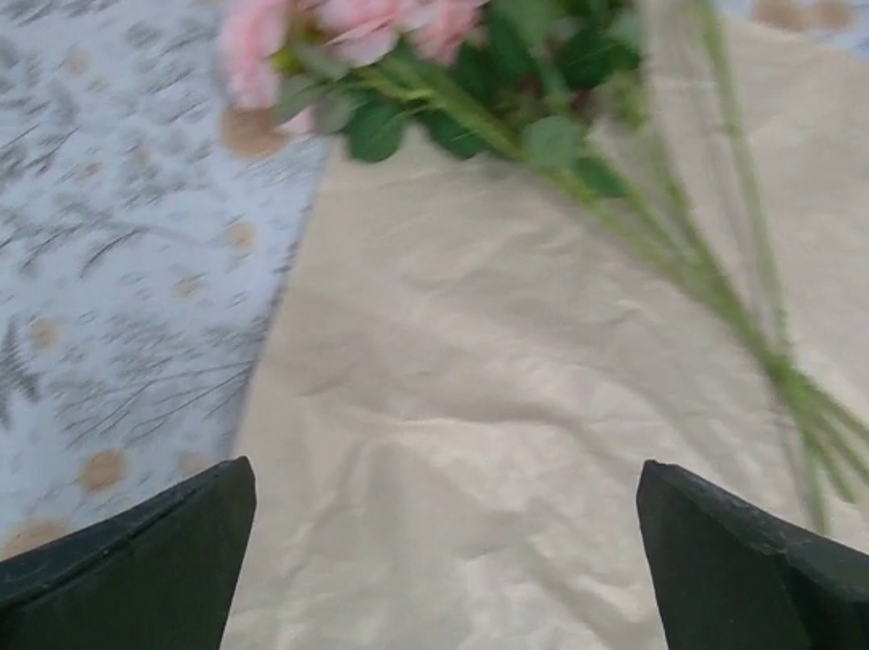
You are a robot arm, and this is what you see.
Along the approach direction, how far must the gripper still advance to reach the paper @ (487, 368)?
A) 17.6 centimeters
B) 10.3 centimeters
A) 17.6 centimeters
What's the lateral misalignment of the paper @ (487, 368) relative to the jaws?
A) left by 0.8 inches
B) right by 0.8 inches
B) right by 0.8 inches
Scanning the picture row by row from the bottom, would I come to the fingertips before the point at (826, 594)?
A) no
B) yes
A) no
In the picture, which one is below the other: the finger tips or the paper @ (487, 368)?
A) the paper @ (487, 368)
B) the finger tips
B) the finger tips
